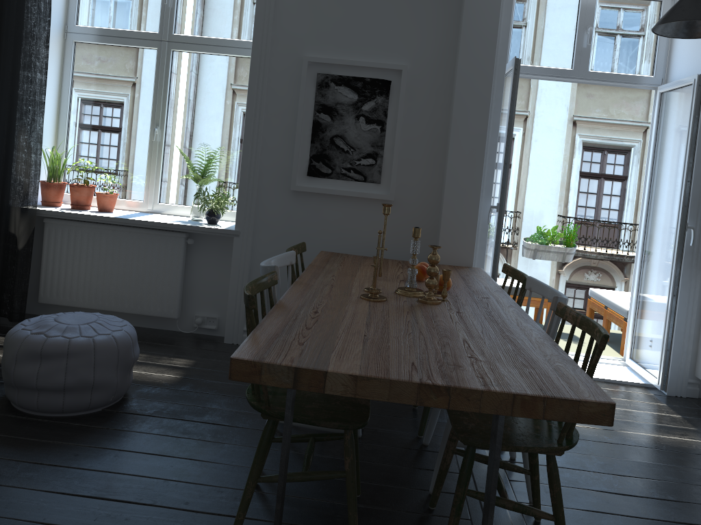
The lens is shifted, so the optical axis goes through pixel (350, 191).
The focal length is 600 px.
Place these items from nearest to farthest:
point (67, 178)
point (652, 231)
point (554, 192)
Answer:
point (67, 178)
point (554, 192)
point (652, 231)

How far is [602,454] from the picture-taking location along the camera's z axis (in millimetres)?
2908

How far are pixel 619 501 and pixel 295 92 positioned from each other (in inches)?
113

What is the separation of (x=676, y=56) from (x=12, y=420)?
4.52 metres

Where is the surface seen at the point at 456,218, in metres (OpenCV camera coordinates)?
(0.66, 0.17, 3.77)

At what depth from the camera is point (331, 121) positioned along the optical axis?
3995 mm

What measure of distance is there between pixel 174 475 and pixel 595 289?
14.3 feet

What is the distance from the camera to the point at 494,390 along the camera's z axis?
1575 mm

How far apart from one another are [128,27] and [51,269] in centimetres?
186

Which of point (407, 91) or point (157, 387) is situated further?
point (407, 91)

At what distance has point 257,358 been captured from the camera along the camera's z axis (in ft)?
5.34

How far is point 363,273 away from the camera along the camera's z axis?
3158 millimetres

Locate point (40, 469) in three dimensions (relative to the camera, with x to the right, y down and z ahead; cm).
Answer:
(-118, 106, 228)

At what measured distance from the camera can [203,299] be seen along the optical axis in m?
4.20

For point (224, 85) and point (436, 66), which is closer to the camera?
point (436, 66)

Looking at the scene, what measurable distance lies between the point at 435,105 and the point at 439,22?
54 cm

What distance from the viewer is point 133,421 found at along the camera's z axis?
2.76 m

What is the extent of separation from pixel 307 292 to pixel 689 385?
2.86 metres

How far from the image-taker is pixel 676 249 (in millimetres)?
3792

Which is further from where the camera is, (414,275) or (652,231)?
(652,231)

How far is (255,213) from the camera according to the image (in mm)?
4049

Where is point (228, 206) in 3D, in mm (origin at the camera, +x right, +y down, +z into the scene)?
(-918, 121, 4552)

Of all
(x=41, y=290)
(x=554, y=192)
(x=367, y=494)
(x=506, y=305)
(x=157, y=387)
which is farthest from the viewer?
(x=554, y=192)
